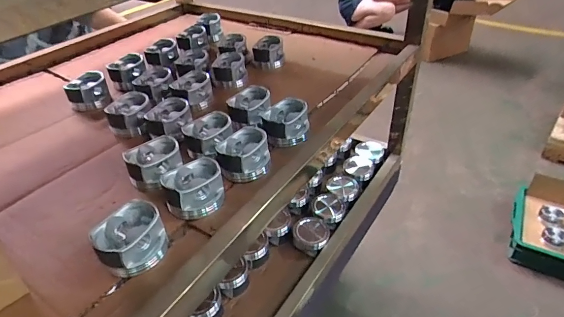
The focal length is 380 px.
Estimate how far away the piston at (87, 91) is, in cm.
74.9
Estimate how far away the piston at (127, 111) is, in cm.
67.0
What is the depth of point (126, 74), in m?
0.778
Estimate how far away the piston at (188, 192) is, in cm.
50.4
